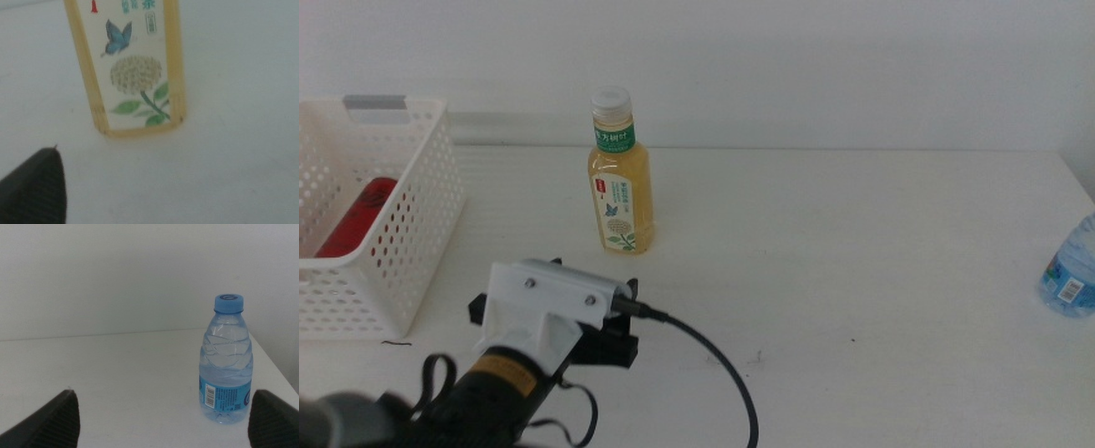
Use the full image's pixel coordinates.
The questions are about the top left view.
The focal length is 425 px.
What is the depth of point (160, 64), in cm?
23.5
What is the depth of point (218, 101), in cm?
28.7
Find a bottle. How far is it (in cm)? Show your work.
Location: (124, 20)
Opposite edges: (69, 20), (177, 10)
Size in pixels = sqrt((177 - 69)**2 + (20 - 10)**2) = 108 px
True size ~ 5.6 cm
Distance = focal length * true size / size in pixels = 425 * 5.6 / 108 = 22.0 cm
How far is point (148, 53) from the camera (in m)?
0.229
